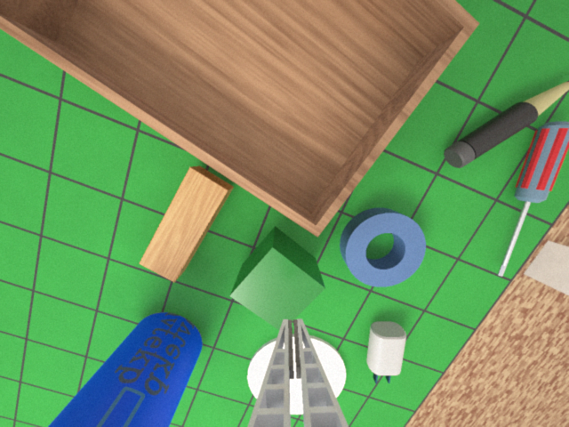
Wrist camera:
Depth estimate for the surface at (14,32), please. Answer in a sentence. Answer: The estimated depth of the surface at (14,32) from the camera is 11.7 centimetres.
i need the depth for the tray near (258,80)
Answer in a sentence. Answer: Looking through the camera, the tray near (258,80) is about 15.9 centimetres away.
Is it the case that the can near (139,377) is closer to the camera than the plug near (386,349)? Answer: yes
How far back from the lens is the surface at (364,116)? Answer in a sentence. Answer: The depth of the surface at (364,116) is 16.5 centimetres.
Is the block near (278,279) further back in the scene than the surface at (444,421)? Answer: no
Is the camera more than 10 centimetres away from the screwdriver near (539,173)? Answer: yes
